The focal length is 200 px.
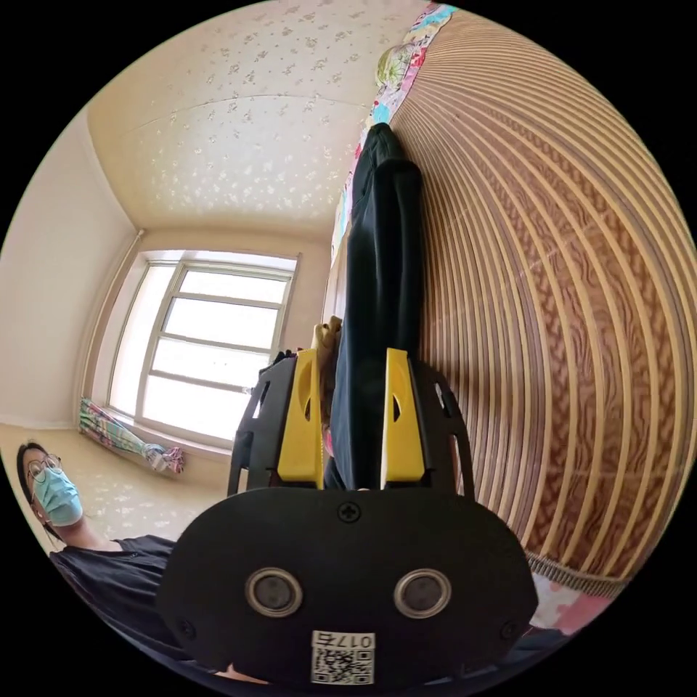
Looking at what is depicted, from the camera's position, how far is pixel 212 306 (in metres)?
1.64

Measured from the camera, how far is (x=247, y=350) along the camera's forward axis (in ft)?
5.32

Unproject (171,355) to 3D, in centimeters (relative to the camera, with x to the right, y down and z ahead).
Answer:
(-160.0, 0.7, 143.4)

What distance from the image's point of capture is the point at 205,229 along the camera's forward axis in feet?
5.03

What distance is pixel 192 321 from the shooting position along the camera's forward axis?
155.5 cm

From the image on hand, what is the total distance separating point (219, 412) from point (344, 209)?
1746 millimetres

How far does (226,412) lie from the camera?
1.48 meters

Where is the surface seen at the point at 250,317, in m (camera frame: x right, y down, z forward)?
(-0.896, -0.335, 1.714)

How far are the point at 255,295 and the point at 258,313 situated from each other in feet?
0.66

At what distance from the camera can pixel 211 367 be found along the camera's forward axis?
152.6 cm

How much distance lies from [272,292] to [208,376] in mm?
970

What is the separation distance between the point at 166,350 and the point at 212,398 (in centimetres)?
66.8

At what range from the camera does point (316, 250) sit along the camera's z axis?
1779 mm

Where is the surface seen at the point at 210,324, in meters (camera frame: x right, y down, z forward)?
(-1.253, -0.276, 1.600)

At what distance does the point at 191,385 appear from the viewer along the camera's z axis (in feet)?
4.71

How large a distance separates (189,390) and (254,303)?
3.212 ft

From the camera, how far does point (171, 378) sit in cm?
138.4
